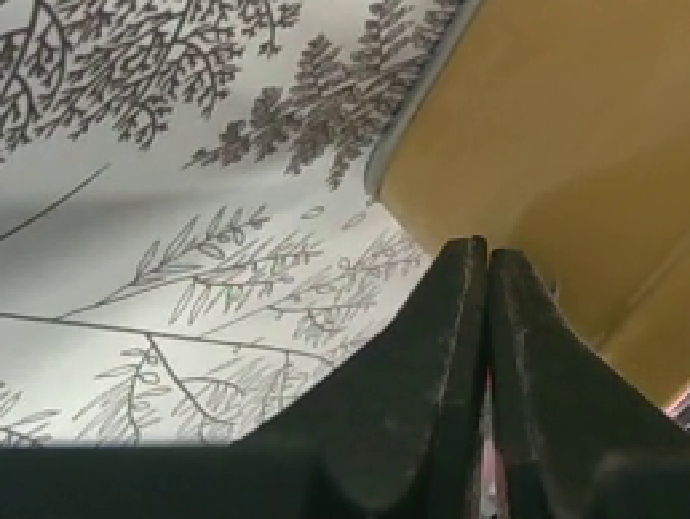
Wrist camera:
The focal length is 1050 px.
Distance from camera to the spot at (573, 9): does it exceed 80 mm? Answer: Yes
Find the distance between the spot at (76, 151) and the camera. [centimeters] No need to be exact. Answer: It's 11 cm away.
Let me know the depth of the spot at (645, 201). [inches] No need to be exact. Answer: Around 5 in.
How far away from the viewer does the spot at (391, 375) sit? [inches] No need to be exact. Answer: Roughly 4 in from the viewpoint.
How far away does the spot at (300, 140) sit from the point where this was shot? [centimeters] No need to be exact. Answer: 14 cm.
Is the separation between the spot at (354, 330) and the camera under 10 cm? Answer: No
